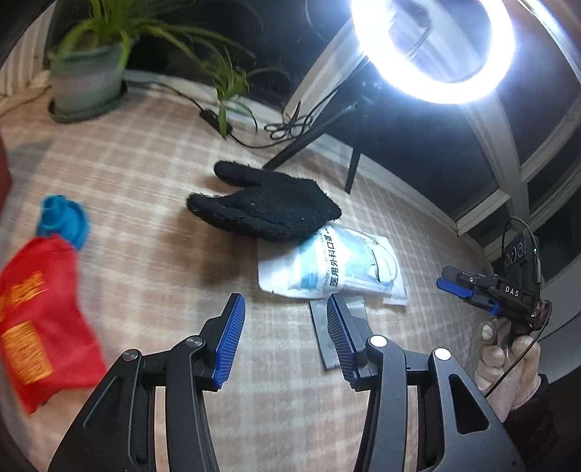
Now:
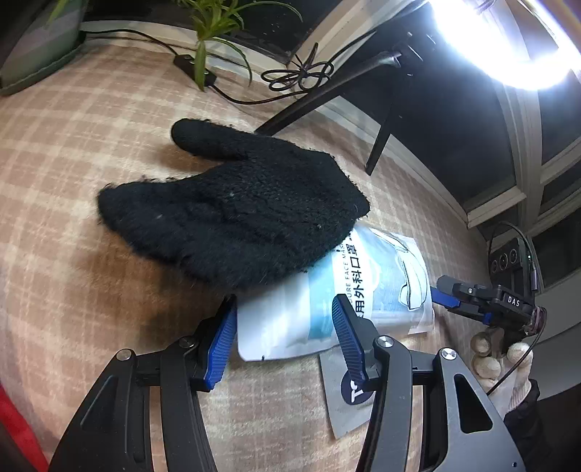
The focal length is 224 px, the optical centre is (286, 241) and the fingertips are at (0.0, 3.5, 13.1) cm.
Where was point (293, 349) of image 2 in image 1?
[291, 291]
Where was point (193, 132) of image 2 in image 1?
[227, 169]
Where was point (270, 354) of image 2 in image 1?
[277, 291]
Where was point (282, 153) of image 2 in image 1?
[281, 180]
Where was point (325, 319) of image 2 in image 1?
[311, 275]
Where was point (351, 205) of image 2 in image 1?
[325, 209]
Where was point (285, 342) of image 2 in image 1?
[286, 286]
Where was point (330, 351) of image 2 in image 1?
[317, 301]
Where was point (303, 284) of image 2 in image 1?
[296, 253]
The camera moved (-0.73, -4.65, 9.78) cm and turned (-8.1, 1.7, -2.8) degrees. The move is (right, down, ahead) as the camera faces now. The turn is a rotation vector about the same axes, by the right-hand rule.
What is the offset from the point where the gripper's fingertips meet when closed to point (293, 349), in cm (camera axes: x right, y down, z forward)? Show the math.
Same point in image 1: (291, 291)
Lens distortion: too large to triangulate
Depth by eye ≈ 12.5 cm
Right of the camera ≈ 0.4 cm
Down from the camera ≈ 6.6 cm
Offset = (right, down, depth) - fingertips = (0.4, 6.6, 12.5) - (0.0, 3.5, 13.1) = (0.4, 3.1, -0.6) cm
Between the fingers? no
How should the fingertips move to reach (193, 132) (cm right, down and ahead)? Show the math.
Same point in image 1: (227, 169)
Lens distortion: too large to triangulate
Depth by eye ≈ 12.5 cm
Right of the camera ≈ -6.1 cm
Down from the camera ≈ -7.2 cm
Offset = (right, down, depth) - fingertips = (-6.1, -7.2, 12.5) - (0.0, 3.5, 13.1) = (-6.1, -10.7, -0.6) cm
Between the fingers? no
